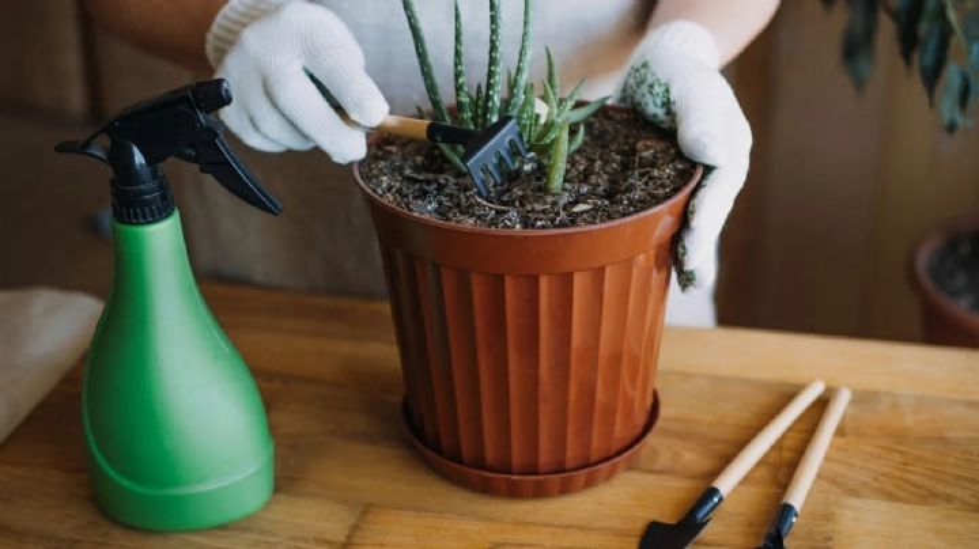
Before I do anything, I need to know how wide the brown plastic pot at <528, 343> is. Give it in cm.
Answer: 16.1
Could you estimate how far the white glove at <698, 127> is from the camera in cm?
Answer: 98.2
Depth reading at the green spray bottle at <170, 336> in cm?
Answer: 97.5
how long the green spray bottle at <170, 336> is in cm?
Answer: 25.5
